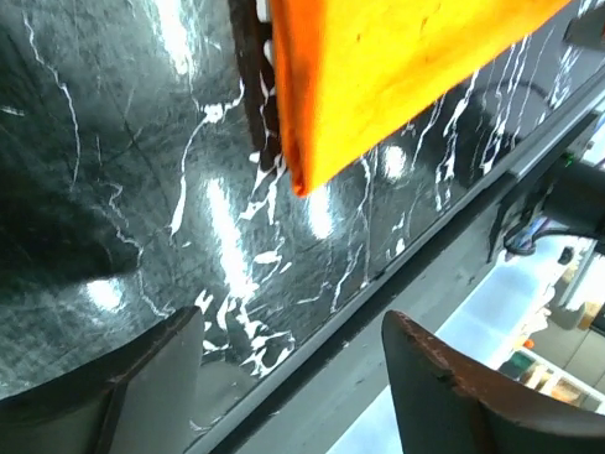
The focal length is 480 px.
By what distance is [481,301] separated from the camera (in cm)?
53.5

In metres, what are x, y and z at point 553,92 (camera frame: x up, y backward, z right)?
(0.105, -0.382, 0.196)

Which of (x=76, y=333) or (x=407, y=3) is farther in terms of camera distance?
(x=407, y=3)

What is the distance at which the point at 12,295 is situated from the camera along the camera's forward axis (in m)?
0.120

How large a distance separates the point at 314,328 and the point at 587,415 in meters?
0.195

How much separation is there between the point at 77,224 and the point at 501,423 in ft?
0.357

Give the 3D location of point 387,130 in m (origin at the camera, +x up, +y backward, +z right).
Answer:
(0.038, -0.196, 0.034)

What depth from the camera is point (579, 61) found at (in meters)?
0.393

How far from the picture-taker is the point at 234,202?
0.546 feet

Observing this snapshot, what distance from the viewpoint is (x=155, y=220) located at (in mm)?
144

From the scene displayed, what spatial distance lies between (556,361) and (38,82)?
16.200 feet

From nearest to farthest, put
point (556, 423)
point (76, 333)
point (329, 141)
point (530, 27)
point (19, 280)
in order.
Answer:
point (556, 423), point (19, 280), point (76, 333), point (329, 141), point (530, 27)

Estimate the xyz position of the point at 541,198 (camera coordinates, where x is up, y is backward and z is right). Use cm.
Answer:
(2.6, -44.3, 21.9)

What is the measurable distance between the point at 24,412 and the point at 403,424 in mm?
88

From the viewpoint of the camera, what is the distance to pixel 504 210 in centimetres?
40.9

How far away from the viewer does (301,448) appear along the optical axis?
325 millimetres

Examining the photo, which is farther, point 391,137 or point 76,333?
point 391,137

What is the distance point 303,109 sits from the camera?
147mm

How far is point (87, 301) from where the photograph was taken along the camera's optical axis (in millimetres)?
138

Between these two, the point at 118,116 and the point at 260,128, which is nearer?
the point at 118,116

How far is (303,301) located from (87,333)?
11.4 cm

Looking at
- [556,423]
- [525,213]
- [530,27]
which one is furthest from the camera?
[525,213]
